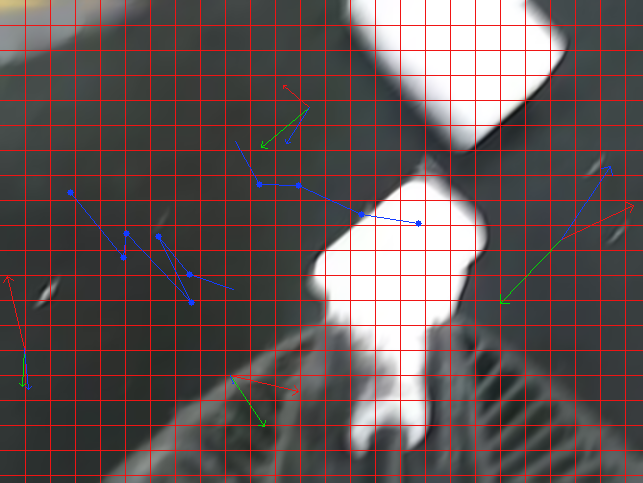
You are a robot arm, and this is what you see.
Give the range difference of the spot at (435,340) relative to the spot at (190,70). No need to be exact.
-113 mm
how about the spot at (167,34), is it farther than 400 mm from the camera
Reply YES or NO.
NO
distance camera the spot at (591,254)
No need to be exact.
245 mm
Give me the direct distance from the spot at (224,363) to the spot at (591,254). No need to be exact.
97 mm
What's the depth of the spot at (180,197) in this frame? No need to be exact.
238 mm
